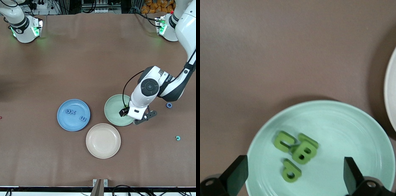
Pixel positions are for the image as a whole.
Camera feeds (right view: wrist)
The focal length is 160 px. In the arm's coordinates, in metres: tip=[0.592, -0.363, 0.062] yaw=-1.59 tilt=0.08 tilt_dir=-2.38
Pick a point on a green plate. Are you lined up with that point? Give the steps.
Green plate: at (356, 139)
Spot straight below the gripper: (296, 143)
Error right in the image ≈ 0.084 m
Error up in the image ≈ 0.001 m
Image right, in the arm's axes = (cos(yaw), sin(yaw)) = (cos(-1.59), sin(-1.59)) = (-0.019, -1.000)
Image up, in the arm's axes = (-sin(yaw), cos(yaw)) = (1.000, -0.019)
Move = error right * image right + error up * image up = 0.084 * (-0.019, -1.000) + 0.001 * (1.000, -0.019) = (-0.001, -0.084) m
New position = tip + move = (0.592, -0.363) + (-0.001, -0.084) = (0.591, -0.447) m
Length of the move = sqrt((-0.001)^2 + (-0.084)^2) = 0.084 m
Lined up (within 0.02 m)? 0.084 >= 0.02, so no
